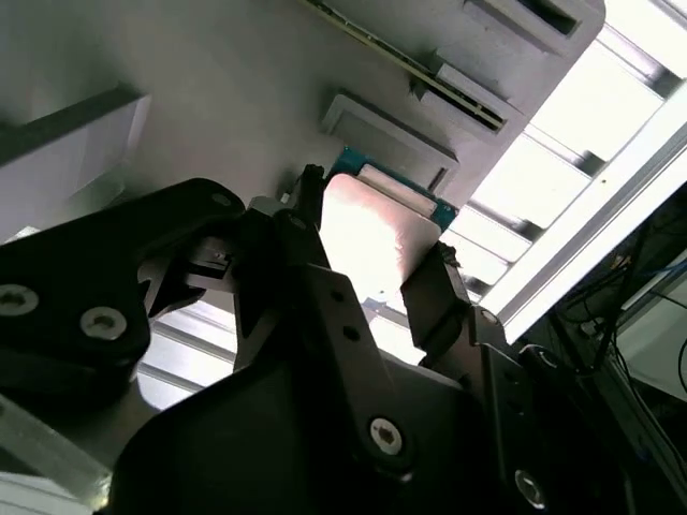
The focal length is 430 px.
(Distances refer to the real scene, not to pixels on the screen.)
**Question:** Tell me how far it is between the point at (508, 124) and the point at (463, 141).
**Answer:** Approx. 1.9 cm

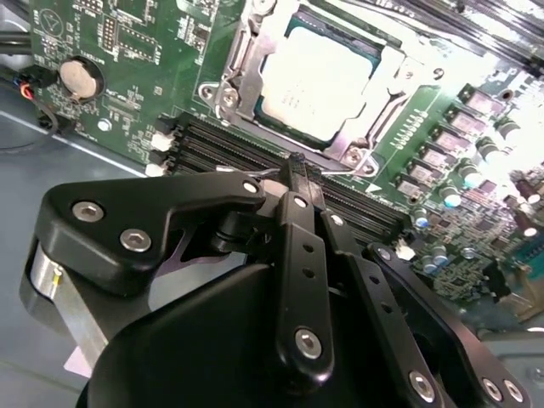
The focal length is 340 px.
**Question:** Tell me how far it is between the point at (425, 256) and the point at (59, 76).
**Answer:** Approx. 23.9 cm

